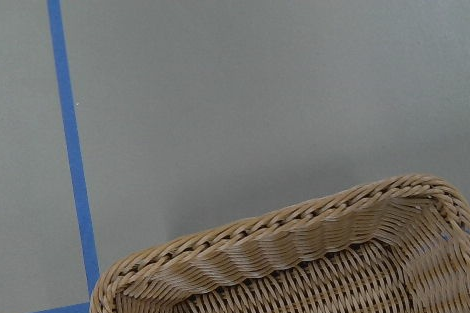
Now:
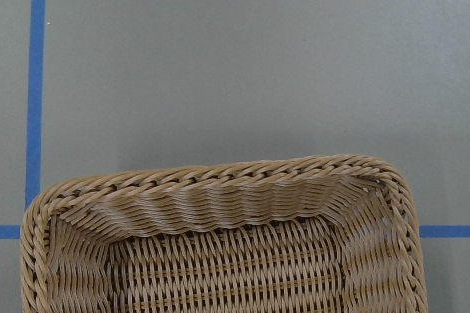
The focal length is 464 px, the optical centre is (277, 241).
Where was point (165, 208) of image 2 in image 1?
[221, 264]
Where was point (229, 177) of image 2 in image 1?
[278, 223]
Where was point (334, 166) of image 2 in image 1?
[382, 191]
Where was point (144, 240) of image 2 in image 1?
[205, 296]
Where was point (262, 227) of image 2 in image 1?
[318, 261]
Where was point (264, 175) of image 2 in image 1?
[313, 215]
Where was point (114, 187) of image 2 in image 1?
[170, 255]
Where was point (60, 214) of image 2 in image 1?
[123, 291]
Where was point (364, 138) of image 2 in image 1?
[403, 150]
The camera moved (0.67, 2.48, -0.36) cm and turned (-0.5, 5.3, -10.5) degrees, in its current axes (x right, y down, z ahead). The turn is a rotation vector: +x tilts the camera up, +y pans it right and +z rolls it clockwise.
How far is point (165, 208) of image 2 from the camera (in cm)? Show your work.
In image 1: (221, 264)
Lens distortion: small
With the camera's turn undone = (221, 264) rotated by (0.5, -5.3, 10.5) degrees = (174, 246)
Shift in y = 246 - 208 = 38 px
Pixels from centre = 246 - 241 = 5 px
Depth = (focal length * move down - pixels from centre * move ahead) / shift = (464 * 2.48 - 5 * (-0.36)) / 38 = (1150.72 - (-1.8)) / 38 = 1152.52 / 38 = 30.3 cm
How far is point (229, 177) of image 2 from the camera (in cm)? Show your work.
In image 1: (278, 223)
Lens distortion: small
With the camera's turn undone = (278, 223) rotated by (0.5, -5.3, 10.5) degrees = (239, 215)
Shift in y = 215 - 177 = 38 px
Pixels from centre = 215 - 241 = -26 px
Depth = (focal length * move down - pixels from centre * move ahead) / shift = (464 * 2.48 - (-26) * (-0.36)) / 38 = (1150.72 - 9.36) / 38 = 1141.36 / 38 = 30.0 cm
